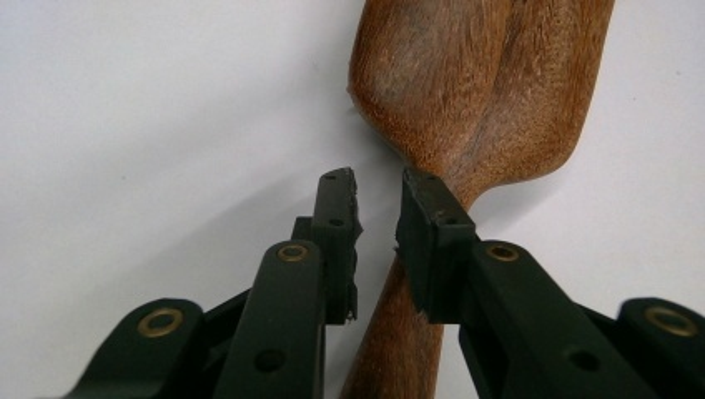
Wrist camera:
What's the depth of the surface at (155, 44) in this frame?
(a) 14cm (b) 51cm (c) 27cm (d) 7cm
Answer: a
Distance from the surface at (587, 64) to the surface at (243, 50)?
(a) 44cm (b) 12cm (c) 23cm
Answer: b
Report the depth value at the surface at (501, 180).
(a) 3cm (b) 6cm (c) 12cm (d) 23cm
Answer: c
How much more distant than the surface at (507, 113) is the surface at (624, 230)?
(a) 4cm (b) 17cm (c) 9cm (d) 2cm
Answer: a
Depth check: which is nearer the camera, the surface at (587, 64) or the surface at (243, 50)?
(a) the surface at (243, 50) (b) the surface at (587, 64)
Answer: b
